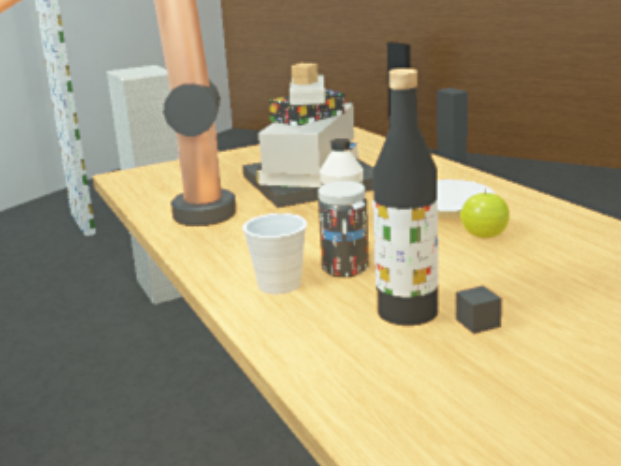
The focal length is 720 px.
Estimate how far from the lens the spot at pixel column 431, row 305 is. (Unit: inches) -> Approximately 34.5 in
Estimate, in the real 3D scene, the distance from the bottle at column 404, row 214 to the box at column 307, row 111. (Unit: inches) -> Approximately 21.3 in
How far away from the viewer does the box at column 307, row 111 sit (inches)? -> Approximately 51.6 in
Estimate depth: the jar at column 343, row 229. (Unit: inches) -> Approximately 38.4 in
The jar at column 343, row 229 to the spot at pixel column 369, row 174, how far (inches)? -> Approximately 15.8 in
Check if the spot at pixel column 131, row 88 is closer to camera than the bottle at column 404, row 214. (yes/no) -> No
